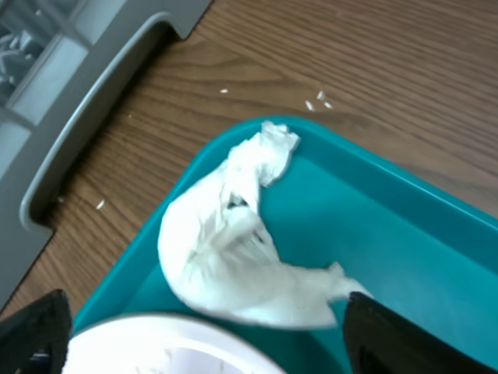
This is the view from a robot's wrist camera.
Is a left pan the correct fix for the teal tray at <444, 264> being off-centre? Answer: No.
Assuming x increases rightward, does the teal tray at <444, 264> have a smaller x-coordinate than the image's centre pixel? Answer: No.
